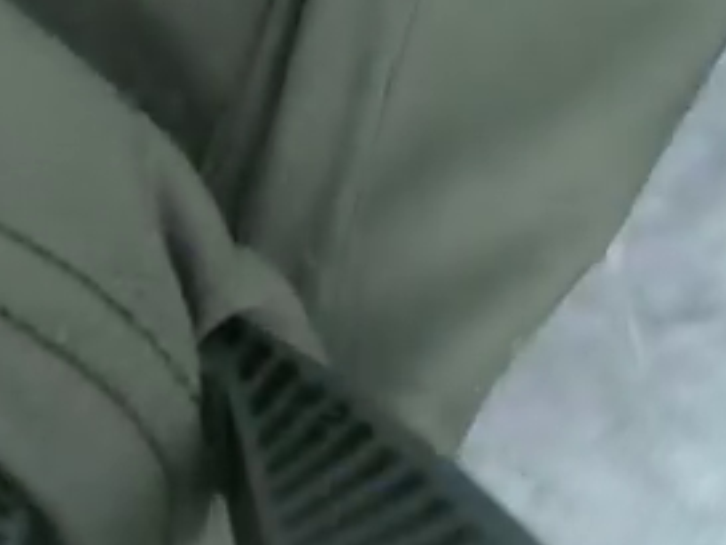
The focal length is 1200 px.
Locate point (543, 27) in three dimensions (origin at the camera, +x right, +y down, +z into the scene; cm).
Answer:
(3.0, -4.0, 19.9)

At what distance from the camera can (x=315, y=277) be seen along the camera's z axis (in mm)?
204

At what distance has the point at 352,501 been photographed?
10.4 cm

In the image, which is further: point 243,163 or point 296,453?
point 243,163

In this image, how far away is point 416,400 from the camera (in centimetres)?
21.0

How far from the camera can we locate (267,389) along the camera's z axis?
0.400 ft

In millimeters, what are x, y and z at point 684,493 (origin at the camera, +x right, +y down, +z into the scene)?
(62, 42, 249)

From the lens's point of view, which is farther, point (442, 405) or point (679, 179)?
point (679, 179)

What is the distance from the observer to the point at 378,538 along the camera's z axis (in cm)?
9.9

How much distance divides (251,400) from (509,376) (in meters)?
0.13

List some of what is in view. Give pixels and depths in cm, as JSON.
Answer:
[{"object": "olive shirt", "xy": [437, 107], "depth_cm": 20.1}]

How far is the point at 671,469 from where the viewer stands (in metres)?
0.25

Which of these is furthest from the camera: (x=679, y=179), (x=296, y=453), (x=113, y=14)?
(x=679, y=179)

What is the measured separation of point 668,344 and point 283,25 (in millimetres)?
102

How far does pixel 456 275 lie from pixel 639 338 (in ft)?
0.18

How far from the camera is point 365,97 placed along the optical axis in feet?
0.66

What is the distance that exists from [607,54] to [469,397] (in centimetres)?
6.3

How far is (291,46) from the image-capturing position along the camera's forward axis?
20.1cm
